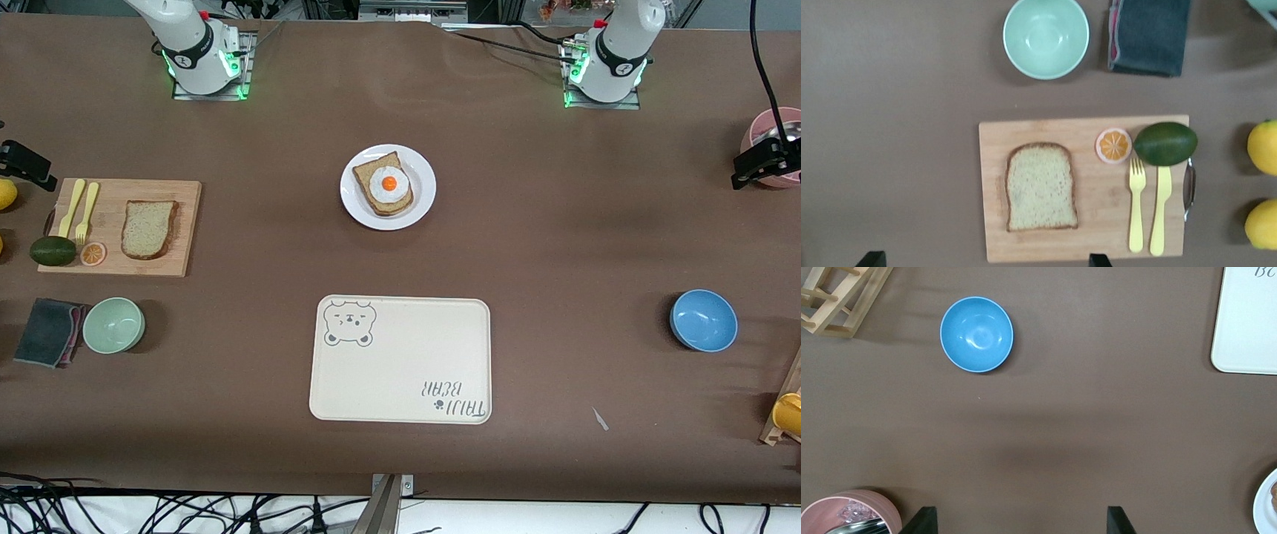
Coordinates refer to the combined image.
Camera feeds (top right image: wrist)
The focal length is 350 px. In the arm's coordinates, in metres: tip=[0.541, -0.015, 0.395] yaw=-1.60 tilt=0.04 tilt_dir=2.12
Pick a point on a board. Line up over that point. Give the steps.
Board: pixel (994, 233)
Going straight down, the gripper lands at: (1012, 141)
Error right in the image ≈ -0.032 m
Error up in the image ≈ -0.157 m
Image right, in the arm's axes = (cos(yaw), sin(yaw)) = (cos(-1.60), sin(-1.60)) = (-0.029, -1.000)
Image up, in the arm's axes = (-sin(yaw), cos(yaw)) = (1.000, -0.029)
Move = error right · image right + error up · image up = -0.032 · (-0.029, -1.000) + (-0.157) · (1.000, -0.029) = (-0.156, 0.037) m
Target = tip + move = (0.541, -0.015) + (-0.156, 0.037) = (0.385, 0.022) m
Distance to move = √((-0.156)² + 0.037²) = 0.160 m
Lined up to begin with (within 0.02 m)? 0.160 ≥ 0.02, so no
